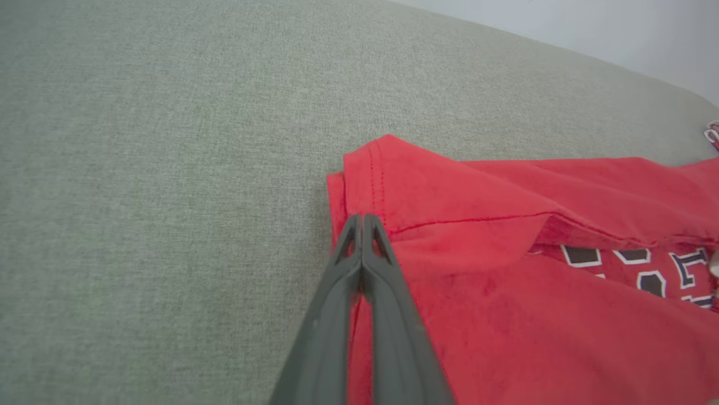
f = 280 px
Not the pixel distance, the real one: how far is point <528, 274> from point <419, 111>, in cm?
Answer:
11.8 cm
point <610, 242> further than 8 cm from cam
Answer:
yes
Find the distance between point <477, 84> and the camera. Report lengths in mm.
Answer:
218 mm
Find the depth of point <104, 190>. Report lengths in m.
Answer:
0.121 m
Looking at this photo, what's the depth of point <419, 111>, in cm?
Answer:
18.6 cm
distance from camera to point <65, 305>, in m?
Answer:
0.101 m
